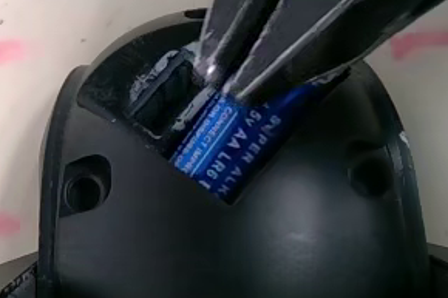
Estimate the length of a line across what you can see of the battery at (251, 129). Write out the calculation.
True size ≈ 1.0 cm
Opposite edges: (215, 100), (273, 147)
Apparent size = √((273 - 215)² + (147 - 100)²) = 75 px
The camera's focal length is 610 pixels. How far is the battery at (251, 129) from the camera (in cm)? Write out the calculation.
Distance from the camera = focal length · true size / apparent size = 610 · 1.0 / 75 = 8.1 cm
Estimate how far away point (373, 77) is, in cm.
8.8
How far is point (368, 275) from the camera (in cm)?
8.0
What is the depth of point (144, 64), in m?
0.092
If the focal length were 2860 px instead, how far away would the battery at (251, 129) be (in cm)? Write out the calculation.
Distance from the camera = focal length · true size / apparent size = 2860 · 1.0 / 75 = 38.1 cm
